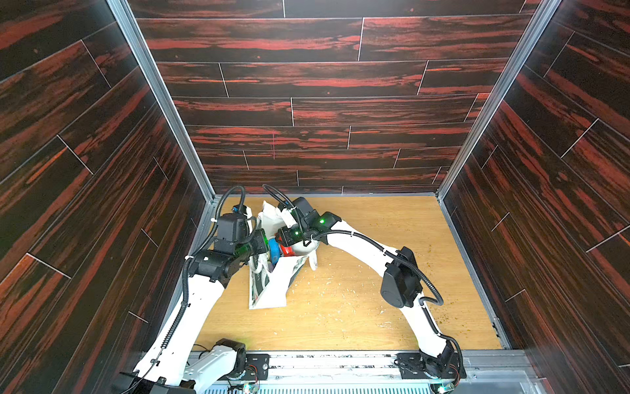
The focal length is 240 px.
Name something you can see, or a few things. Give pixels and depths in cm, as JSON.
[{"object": "aluminium front rail", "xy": [304, 371], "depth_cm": 75.3}]
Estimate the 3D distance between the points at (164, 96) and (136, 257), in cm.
56.1
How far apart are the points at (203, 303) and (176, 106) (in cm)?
79.6
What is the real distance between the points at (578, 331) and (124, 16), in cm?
147.8
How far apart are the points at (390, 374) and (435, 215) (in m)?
0.736
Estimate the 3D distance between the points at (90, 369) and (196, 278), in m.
0.414
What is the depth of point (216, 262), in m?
0.496
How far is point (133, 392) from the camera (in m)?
0.398
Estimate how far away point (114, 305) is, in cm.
66.9
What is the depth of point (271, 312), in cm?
86.7
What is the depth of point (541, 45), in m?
0.725
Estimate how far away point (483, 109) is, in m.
0.903
